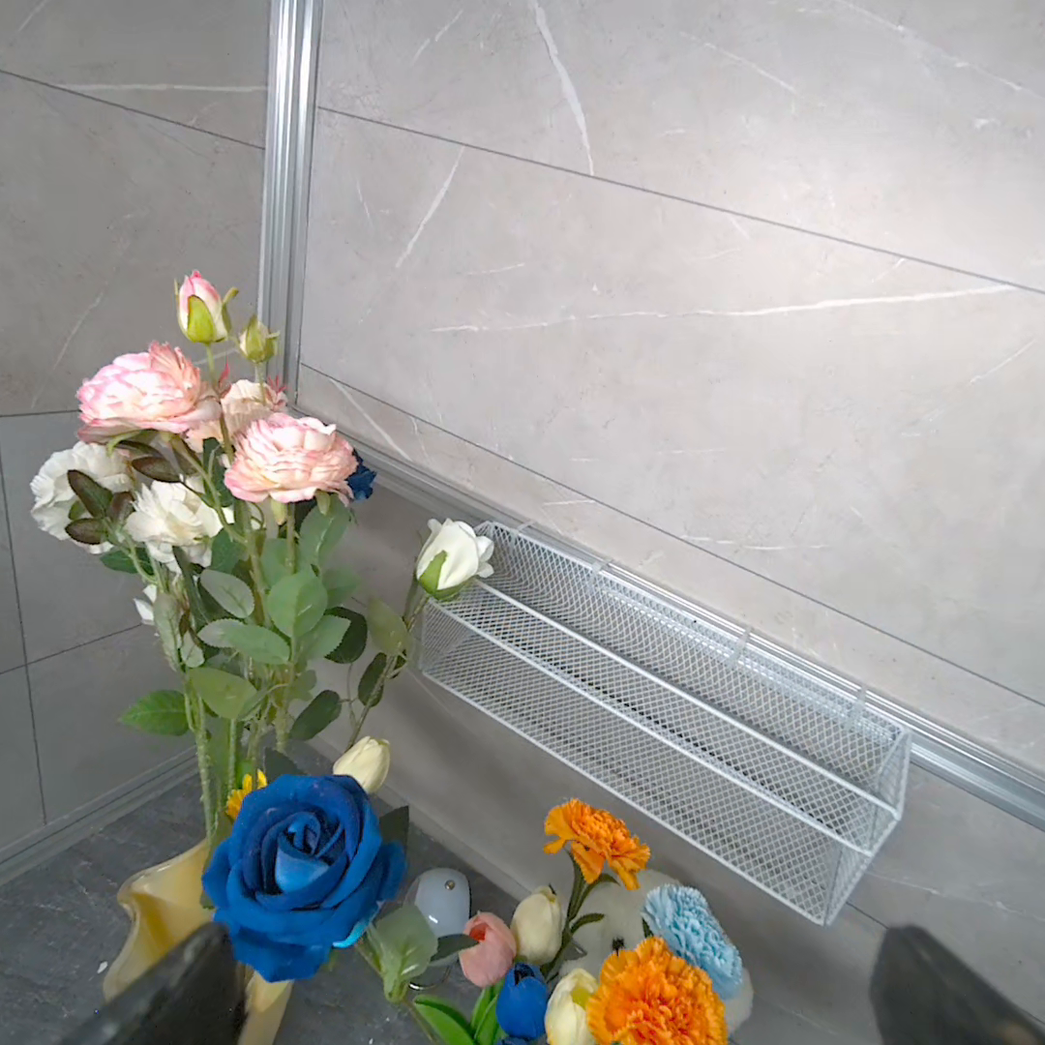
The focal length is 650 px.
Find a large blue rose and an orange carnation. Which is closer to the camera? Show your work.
Large blue rose: at (304, 877), depth ≈ 23.9 cm
Orange carnation: at (658, 1009), depth ≈ 33.2 cm
Comparison: 23.9 < 33.2
Closer to the camera: large blue rose
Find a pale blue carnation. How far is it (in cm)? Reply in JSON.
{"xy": [677, 912], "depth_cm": 40.6}
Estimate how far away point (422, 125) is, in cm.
62.5
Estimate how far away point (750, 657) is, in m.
0.590
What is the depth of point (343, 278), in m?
0.723
